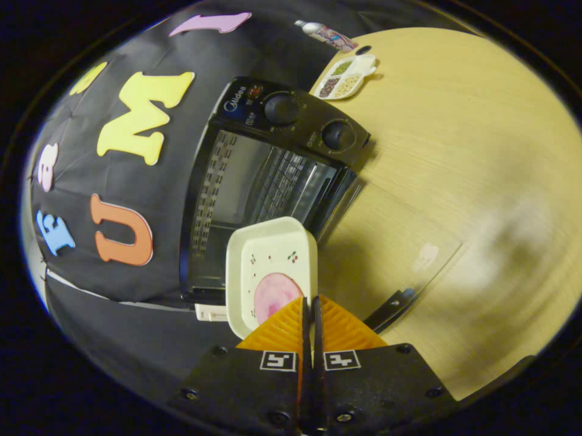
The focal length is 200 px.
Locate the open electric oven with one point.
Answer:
(259, 181)

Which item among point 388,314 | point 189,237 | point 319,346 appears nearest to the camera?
point 319,346

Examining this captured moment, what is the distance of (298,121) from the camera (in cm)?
17.1

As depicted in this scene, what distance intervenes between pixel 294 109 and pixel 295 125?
0.064 feet

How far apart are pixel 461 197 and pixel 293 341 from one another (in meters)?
0.189

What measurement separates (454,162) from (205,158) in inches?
9.70

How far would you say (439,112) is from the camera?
0.139m

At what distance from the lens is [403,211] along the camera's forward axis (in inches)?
7.21

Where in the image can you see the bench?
(483, 151)

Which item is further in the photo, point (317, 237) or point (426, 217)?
point (317, 237)

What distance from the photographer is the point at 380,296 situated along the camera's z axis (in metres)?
0.188

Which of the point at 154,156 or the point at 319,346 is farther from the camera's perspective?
the point at 154,156

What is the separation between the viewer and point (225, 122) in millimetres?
152

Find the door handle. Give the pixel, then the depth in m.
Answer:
(391, 309), 0.165 m

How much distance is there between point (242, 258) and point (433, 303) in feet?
0.758

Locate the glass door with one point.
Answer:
(398, 243)

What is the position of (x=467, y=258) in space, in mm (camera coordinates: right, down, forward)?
(153, 40, 113)

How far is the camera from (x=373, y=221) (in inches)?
8.50

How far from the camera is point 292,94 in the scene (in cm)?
15.3

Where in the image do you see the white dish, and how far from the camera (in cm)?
[270,260], 20.1 cm

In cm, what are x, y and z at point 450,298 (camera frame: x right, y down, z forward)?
(14.4, 8.4, 11.7)

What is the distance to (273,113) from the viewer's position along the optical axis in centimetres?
15.6
